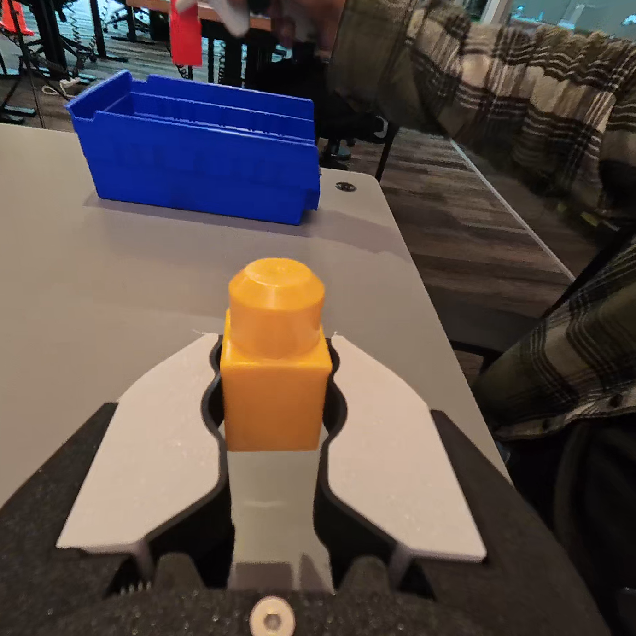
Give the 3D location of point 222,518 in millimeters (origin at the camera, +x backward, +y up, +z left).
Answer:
(-69, -41, 20)

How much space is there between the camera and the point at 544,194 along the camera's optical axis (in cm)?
47.5

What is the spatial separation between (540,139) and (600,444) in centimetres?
29.4

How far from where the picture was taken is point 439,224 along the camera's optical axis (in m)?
2.55

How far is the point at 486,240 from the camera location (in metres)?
2.49

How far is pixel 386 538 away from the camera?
6.1 centimetres

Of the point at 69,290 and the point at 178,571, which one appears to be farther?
the point at 69,290

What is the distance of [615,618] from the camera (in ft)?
0.81

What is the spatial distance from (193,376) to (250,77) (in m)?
2.12

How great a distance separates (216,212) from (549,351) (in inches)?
16.38

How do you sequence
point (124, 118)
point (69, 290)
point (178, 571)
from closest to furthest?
point (178, 571) → point (69, 290) → point (124, 118)

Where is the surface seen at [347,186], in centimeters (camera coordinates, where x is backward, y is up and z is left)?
(-66.1, 21.0, -4.1)

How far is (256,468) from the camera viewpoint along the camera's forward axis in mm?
237

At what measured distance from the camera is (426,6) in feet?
1.35

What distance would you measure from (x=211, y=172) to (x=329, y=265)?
17.9cm

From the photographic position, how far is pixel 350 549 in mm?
68

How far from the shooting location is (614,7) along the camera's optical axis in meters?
3.15

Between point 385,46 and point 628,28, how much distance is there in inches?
143.82

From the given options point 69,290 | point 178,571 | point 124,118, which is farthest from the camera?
point 124,118

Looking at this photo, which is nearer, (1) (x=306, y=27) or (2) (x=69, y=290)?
(2) (x=69, y=290)

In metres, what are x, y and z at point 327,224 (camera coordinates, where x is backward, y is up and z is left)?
(-0.539, 0.124, -0.007)
